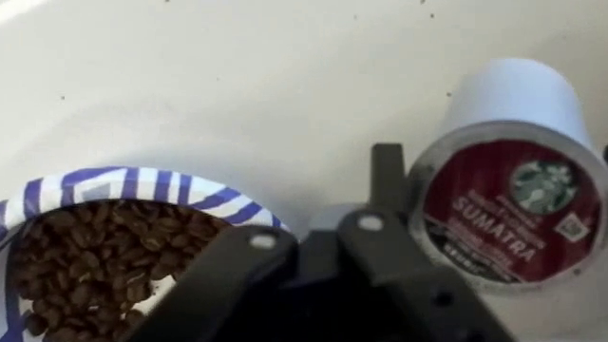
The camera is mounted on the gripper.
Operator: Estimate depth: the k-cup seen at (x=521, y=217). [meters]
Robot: 0.156 meters.
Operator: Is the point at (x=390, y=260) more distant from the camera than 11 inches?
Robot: No.
